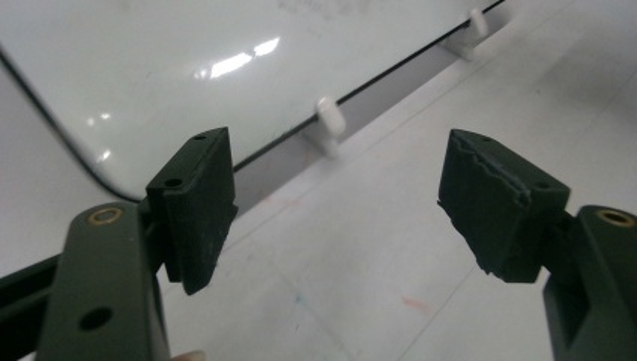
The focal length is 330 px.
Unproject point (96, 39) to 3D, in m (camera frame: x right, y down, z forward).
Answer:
(-0.089, -0.057, 0.130)

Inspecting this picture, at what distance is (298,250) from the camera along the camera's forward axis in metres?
0.171

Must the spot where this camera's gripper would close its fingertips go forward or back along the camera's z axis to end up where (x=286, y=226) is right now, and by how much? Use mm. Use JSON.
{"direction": "forward", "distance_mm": 71}

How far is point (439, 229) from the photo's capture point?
187 mm

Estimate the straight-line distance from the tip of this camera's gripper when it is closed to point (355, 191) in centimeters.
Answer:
9.0

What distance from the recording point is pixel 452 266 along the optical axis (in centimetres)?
17.4

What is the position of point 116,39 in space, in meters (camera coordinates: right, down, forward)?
(-0.084, -0.058, 0.134)

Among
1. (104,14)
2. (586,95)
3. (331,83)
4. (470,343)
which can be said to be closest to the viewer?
(104,14)

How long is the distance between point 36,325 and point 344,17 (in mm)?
197

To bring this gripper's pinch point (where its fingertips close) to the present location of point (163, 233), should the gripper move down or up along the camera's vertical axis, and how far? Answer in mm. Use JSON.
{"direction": "down", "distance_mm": 17}

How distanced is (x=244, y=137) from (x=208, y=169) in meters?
0.077

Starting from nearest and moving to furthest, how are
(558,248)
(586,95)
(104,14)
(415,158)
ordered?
(558,248) → (104,14) → (415,158) → (586,95)

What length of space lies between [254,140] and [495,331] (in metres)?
0.151

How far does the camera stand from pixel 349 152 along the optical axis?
0.212 metres

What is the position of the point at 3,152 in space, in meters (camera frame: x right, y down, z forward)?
(-0.182, -0.016, 0.187)

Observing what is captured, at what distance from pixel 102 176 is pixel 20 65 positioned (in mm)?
47

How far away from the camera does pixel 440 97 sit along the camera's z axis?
0.829 feet

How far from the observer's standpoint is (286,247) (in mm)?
171

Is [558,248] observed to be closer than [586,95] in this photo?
Yes

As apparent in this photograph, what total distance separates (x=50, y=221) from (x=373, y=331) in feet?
0.564

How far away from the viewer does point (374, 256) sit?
0.174m

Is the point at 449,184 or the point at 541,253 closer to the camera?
the point at 541,253

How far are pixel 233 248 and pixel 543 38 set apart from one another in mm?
351

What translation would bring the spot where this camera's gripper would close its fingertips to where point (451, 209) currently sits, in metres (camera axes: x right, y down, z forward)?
(0.038, 0.014, -0.004)

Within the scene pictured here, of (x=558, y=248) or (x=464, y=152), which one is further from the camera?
(x=464, y=152)

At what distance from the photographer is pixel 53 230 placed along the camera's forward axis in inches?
6.47

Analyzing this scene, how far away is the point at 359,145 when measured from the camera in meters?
0.217
